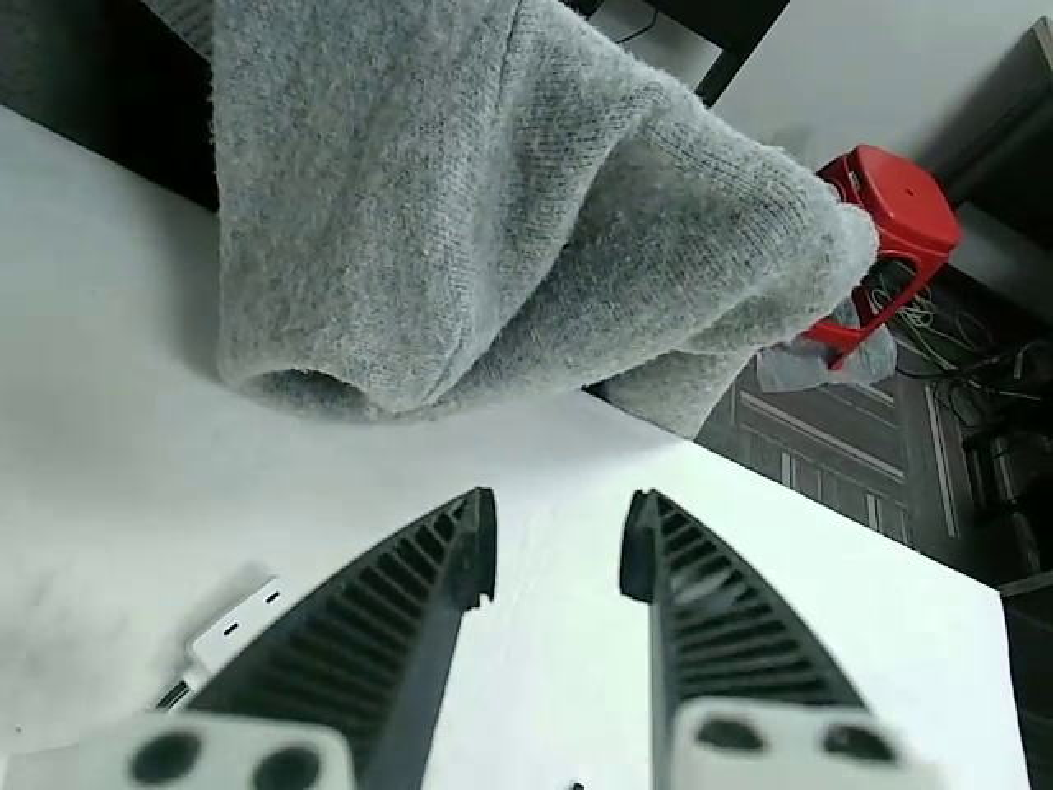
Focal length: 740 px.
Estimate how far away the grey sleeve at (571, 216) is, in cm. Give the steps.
Physical size ≈ 25.7 cm
Opposite edges: (220, 200), (874, 230)
Size in the image = sqrt((874 - 220)^2 + (230 - 200)^2) = 655 px
Distance from the camera = focal length * physical size / size in the image = 740 * 25.7 / 655 = 29.0 cm
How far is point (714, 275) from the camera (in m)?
0.279
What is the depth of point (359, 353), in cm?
28.4
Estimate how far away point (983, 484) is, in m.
1.709
